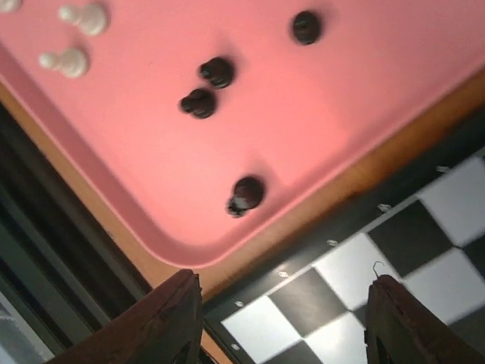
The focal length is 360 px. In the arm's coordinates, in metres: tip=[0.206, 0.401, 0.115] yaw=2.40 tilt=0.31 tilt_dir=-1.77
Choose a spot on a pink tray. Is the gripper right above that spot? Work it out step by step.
Pink tray: at (413, 25)
Spot straight below the gripper: (318, 196)
Offset right in the image ≈ 0.043 m
Offset up in the image ≈ 0.085 m
Image right, in the arm's axes = (cos(yaw), sin(yaw)) = (cos(2.40), sin(2.40)) = (-0.737, 0.675)
Image up, in the arm's axes = (-sin(yaw), cos(yaw)) = (-0.675, -0.737)
Move = offset right × image right + offset up × image up = 0.043 × (-0.737, 0.675) + 0.085 × (-0.675, -0.737) = (-0.089, -0.034) m
New position = tip + move = (0.206, 0.401) + (-0.089, -0.034) = (0.117, 0.367) m
Length of the move = √((-0.089)² + (-0.034)²) = 0.095 m
Lined up (within 0.02 m)? 0.095 ≥ 0.02, so no
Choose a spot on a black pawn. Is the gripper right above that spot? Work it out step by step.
Black pawn: at (198, 103)
Spot straight below the gripper: (318, 196)
Offset right in the image ≈ -0.059 m
Offset up in the image ≈ 0.049 m
Image right, in the arm's axes = (cos(yaw), sin(yaw)) = (cos(2.40), sin(2.40)) = (-0.737, 0.675)
Image up, in the arm's axes = (-sin(yaw), cos(yaw)) = (-0.675, -0.737)
Move = offset right × image right + offset up × image up = -0.059 × (-0.737, 0.675) + 0.049 × (-0.675, -0.737) = (0.010, -0.076) m
New position = tip + move = (0.206, 0.401) + (0.010, -0.076) = (0.216, 0.325) m
Length of the move = √(0.010² + (-0.076)²) = 0.077 m
Lined up (within 0.02 m)? 0.077 ≥ 0.02, so no
